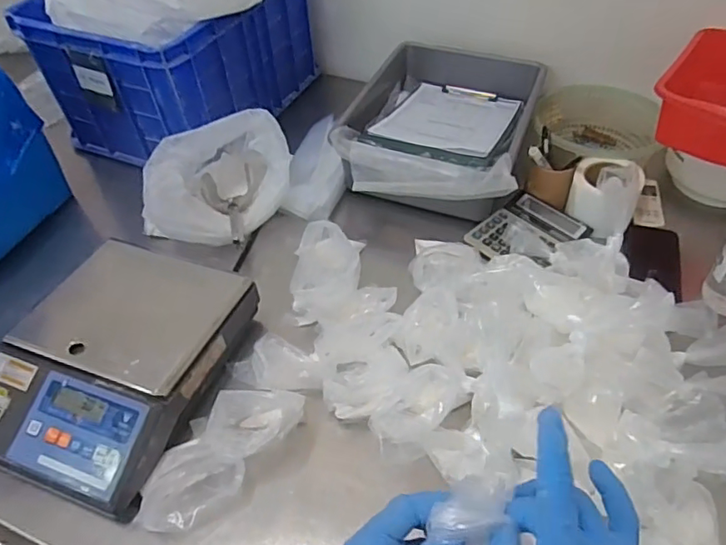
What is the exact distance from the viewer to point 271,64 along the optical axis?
3.633ft

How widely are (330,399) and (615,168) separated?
0.539 metres

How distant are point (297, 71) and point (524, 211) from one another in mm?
603

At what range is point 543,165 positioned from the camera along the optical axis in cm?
90.7

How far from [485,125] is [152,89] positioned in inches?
23.01

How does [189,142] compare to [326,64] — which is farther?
[326,64]

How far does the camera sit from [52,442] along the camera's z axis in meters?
0.642

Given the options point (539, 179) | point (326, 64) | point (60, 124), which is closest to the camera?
point (539, 179)

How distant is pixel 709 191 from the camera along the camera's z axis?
3.099ft

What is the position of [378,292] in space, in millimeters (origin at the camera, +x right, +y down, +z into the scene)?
(23, 29, 782)

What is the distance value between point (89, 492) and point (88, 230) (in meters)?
0.578

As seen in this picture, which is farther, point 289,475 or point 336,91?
point 336,91

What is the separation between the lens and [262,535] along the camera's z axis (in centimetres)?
62.5

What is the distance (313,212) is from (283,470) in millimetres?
442

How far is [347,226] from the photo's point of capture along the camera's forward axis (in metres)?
1.022

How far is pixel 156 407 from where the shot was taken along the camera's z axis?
24.95 inches

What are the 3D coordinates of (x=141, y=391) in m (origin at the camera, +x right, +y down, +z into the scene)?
(-0.257, 0.138, 0.648)

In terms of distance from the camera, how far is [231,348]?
755mm

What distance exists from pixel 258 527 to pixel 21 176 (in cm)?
68.6

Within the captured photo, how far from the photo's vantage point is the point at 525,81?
1.132 meters

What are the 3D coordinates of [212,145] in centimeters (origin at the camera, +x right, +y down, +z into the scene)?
(-25.5, -21.6, 94.3)

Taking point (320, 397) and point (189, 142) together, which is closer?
point (320, 397)

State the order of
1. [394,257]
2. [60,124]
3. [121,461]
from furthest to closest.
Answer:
[60,124] → [394,257] → [121,461]
